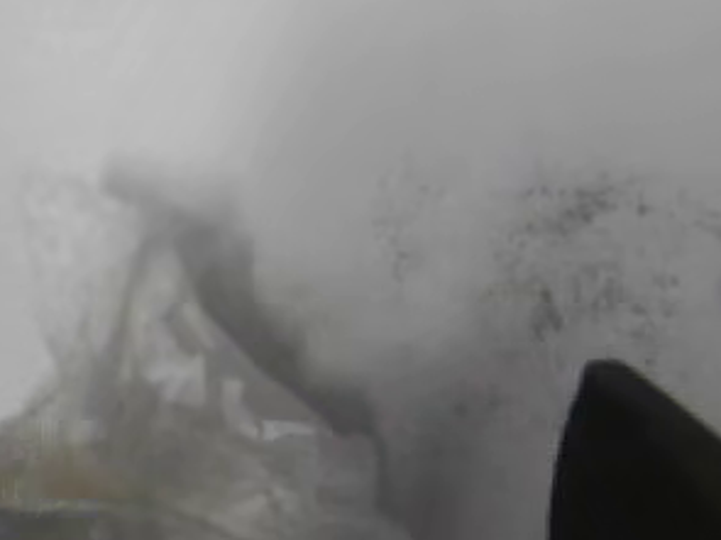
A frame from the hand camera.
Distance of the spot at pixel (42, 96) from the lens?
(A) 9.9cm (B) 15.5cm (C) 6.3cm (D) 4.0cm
B

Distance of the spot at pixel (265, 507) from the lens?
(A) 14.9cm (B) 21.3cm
A

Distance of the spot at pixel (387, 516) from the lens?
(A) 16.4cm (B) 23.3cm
A

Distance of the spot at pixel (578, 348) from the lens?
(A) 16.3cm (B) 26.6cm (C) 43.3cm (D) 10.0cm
A

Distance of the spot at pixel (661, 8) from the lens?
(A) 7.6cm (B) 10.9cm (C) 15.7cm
C

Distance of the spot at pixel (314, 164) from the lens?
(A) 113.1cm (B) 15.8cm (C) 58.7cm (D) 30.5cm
B

